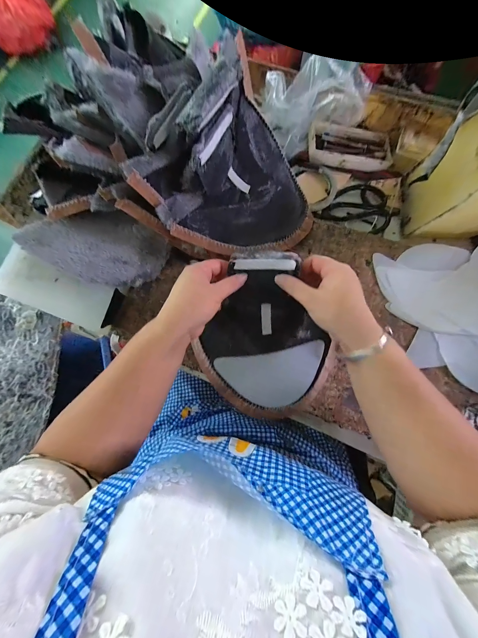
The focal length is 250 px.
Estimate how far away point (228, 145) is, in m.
0.28
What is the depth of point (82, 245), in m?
0.35
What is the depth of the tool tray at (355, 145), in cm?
44.4
